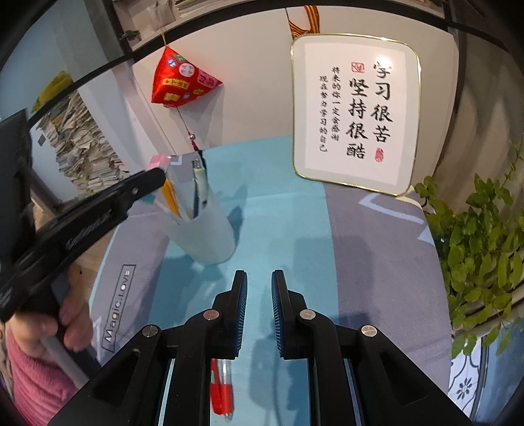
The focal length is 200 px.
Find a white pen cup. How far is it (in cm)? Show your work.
Pixel: (206, 237)
Edge pixels: (176, 244), (227, 219)
Size in pixels = sqrt((227 - 176)^2 + (244 - 219)^2) = 57 px
True size: about 6.9 cm
Distance = focal length * true size / size in pixels = 200 * 6.9 / 57 = 24.2 cm
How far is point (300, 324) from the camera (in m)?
0.07
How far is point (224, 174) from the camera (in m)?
0.38
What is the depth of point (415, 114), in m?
0.19
